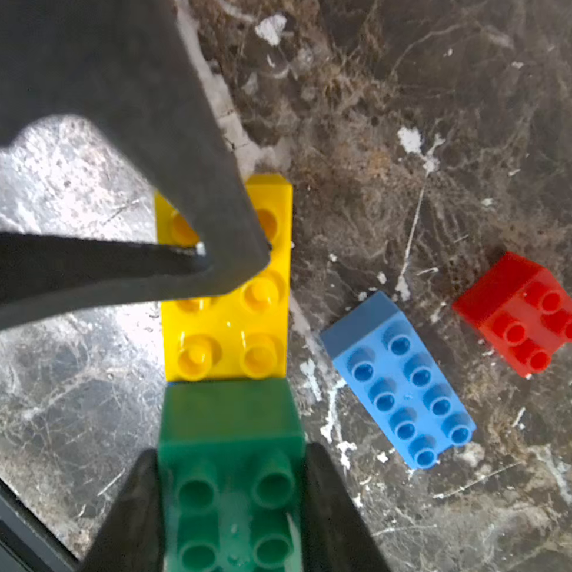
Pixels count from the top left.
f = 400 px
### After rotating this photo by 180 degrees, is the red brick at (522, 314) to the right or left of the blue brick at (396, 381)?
left

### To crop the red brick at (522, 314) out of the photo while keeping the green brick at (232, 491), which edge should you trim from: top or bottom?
top

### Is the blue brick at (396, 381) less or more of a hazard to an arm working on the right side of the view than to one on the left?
more

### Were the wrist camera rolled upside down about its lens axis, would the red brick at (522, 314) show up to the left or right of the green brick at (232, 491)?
left

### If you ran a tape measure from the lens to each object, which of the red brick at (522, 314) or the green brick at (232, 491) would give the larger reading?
the red brick

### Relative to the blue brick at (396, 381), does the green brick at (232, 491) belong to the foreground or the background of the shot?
the foreground

